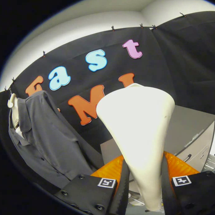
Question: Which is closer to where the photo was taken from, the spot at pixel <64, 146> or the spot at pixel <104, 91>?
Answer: The spot at pixel <64, 146>.

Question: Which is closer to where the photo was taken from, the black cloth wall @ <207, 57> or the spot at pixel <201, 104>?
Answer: The black cloth wall @ <207, 57>.

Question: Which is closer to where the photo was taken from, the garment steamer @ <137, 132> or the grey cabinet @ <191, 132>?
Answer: The garment steamer.

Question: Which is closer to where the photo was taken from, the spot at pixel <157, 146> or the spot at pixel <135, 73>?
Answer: The spot at pixel <157, 146>.

